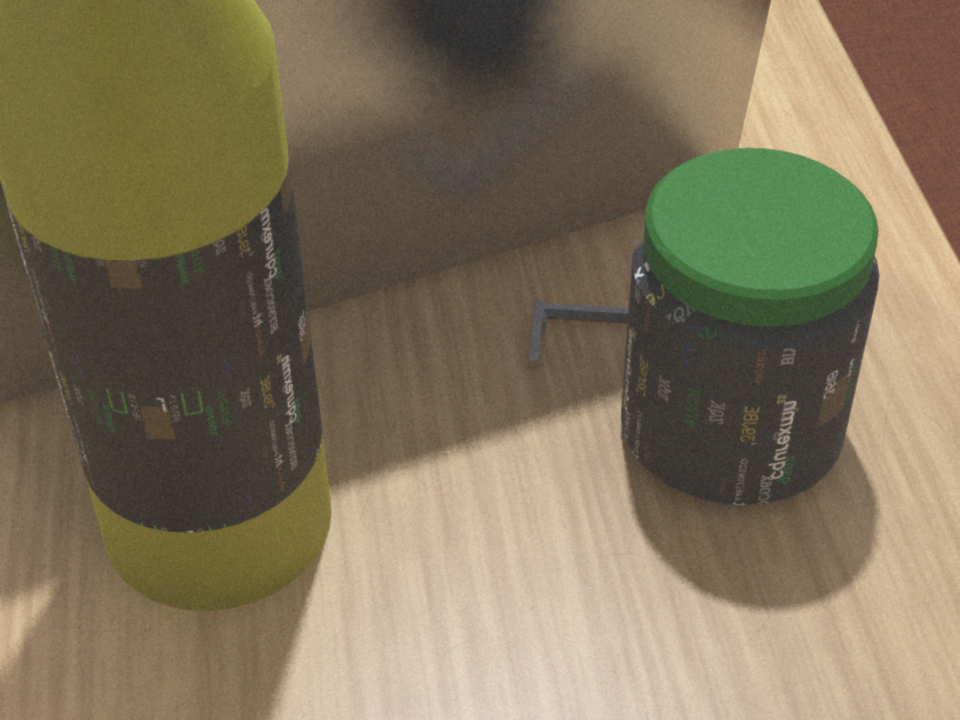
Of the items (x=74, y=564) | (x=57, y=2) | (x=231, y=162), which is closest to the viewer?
(x=57, y=2)

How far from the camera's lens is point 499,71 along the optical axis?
0.556 meters

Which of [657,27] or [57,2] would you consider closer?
[57,2]

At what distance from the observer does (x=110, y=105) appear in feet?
1.248

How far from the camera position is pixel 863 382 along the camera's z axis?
1.914 ft

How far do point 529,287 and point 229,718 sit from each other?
0.697ft

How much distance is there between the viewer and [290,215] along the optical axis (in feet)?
1.450

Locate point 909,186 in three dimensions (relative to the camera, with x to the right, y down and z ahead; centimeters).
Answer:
(17.6, -7.1, 66.1)

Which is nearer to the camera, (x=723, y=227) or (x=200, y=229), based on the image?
(x=200, y=229)

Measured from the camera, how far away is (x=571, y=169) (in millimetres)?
611

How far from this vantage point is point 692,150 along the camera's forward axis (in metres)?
0.633

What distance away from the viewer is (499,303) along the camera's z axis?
61.5 cm

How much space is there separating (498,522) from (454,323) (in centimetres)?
9.7

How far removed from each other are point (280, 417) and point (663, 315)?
0.396 feet

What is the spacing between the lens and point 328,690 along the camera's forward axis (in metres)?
0.495

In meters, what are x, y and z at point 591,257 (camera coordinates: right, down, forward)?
(0.044, -0.040, 0.633)

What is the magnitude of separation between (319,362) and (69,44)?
0.234 meters
